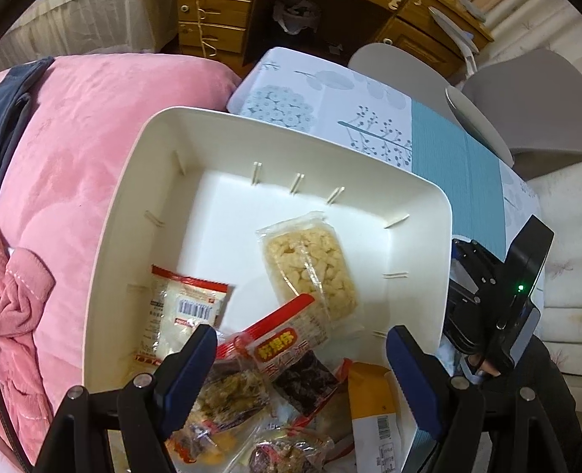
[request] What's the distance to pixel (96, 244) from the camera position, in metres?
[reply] approx. 0.314 metres
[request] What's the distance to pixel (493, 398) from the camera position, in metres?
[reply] approx. 0.058 metres
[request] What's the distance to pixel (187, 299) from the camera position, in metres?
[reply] approx. 0.199 metres
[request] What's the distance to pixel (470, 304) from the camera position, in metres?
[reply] approx. 0.185 metres
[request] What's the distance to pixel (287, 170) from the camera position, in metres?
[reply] approx. 0.219 metres
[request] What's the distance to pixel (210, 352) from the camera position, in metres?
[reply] approx. 0.102 metres
